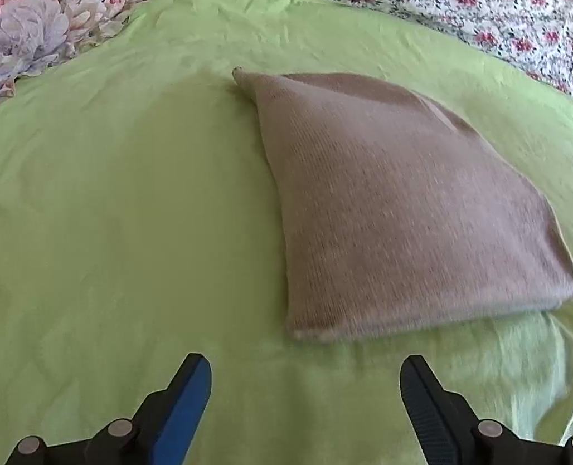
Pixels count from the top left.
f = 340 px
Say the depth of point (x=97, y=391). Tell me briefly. That's 13.1 cm.
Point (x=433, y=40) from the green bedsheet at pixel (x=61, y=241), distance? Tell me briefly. Around 68.0 cm.
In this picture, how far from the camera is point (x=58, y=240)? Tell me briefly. Estimated at 18.3 cm.
